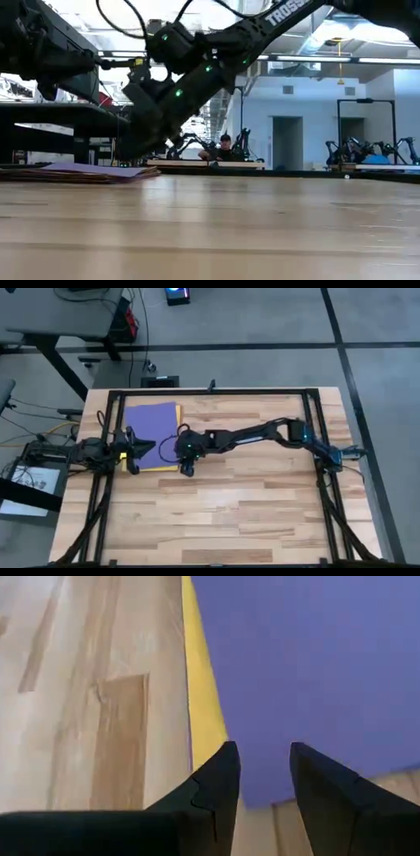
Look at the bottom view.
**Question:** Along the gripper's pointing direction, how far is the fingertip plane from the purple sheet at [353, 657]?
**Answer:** 58 mm

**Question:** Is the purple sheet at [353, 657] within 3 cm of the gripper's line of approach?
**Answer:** no

